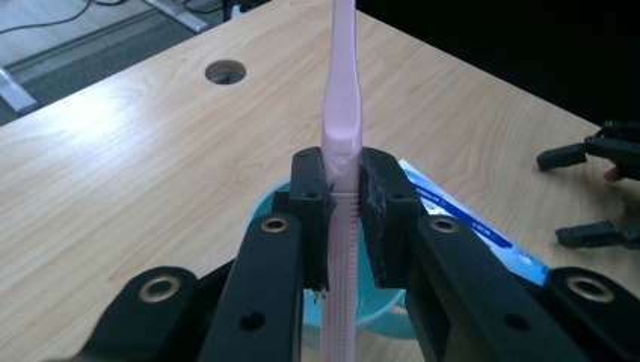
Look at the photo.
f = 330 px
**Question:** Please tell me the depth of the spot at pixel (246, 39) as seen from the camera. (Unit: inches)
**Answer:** Depth: 17.1 in.

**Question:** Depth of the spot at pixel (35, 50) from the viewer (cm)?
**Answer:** That's 124.5 cm.

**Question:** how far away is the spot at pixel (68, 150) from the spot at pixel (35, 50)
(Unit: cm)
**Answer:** It's about 135.2 cm.

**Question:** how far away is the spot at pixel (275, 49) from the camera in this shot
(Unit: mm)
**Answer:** Depth: 430 mm.

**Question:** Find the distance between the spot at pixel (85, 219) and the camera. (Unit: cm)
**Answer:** It's about 26.9 cm away.

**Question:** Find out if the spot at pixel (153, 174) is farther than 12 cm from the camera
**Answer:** yes

